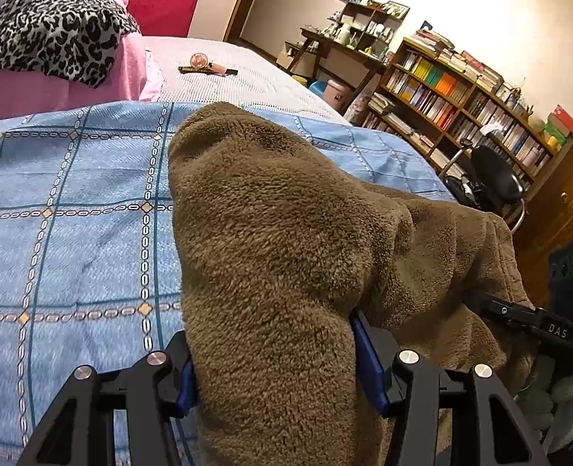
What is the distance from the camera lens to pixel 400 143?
67.7cm

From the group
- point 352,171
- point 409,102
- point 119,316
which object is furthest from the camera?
point 409,102

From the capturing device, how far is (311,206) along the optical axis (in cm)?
9.2

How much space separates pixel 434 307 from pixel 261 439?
129 mm

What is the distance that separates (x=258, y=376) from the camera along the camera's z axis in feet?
0.23

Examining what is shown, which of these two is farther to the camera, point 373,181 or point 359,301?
point 373,181

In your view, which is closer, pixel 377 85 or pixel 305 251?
pixel 305 251

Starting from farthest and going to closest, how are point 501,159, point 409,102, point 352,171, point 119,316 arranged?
point 409,102 → point 501,159 → point 352,171 → point 119,316

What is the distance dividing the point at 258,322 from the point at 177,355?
31mm

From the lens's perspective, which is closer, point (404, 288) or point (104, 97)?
point (404, 288)

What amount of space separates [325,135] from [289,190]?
45.1cm

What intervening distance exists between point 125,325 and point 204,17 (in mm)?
3581

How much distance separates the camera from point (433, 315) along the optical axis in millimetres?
146

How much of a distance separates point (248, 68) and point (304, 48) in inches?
71.12

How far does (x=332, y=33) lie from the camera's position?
231.7cm

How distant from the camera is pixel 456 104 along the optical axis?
159.8cm

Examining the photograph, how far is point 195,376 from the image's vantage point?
7.5cm

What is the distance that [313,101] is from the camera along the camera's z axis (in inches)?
53.45

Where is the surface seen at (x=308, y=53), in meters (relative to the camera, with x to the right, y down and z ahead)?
(0.293, -2.283, 2.802)

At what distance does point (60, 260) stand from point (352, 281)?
0.858 ft

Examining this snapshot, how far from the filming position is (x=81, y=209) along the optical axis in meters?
0.23

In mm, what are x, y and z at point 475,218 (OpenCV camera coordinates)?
(167, -14, 190)

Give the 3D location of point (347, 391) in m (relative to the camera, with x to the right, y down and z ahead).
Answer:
(0.022, 0.055, 0.079)
